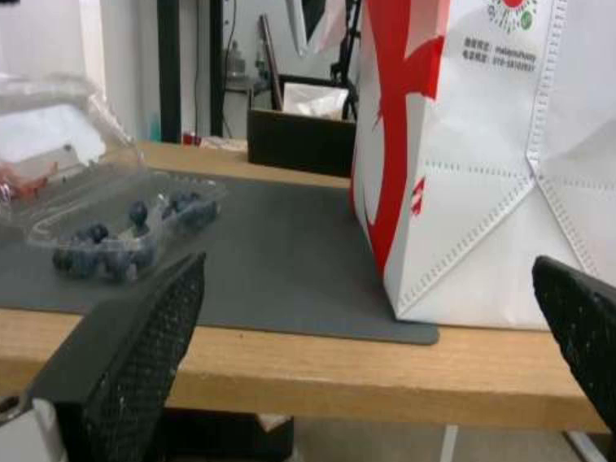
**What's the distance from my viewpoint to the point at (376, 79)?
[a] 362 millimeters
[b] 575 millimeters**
[a]

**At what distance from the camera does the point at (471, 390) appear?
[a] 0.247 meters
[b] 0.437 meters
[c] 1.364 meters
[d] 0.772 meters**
[a]

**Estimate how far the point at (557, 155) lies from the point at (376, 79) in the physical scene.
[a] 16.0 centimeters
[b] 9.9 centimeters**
[a]

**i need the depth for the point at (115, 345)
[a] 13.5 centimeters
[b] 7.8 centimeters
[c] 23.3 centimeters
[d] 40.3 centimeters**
[b]

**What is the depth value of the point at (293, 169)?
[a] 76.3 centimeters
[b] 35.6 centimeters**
[a]

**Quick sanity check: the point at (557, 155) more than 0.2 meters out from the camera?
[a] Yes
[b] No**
[a]

